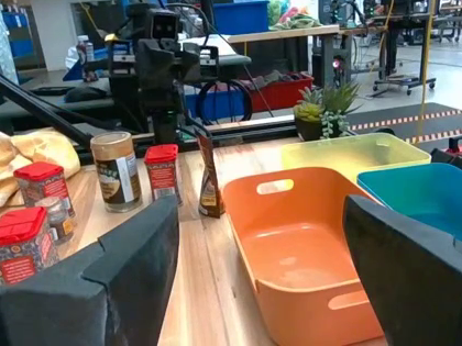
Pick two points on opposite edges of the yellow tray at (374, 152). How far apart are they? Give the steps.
Actual span ≈ 19.8 cm
Edge pixels: (285, 167), (419, 150)
Span in the image = sqrt((419 - 285)^2 + (167 - 150)^2) = 135 px
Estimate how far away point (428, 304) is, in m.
0.07
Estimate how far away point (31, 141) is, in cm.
66.1
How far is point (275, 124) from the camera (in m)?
0.85
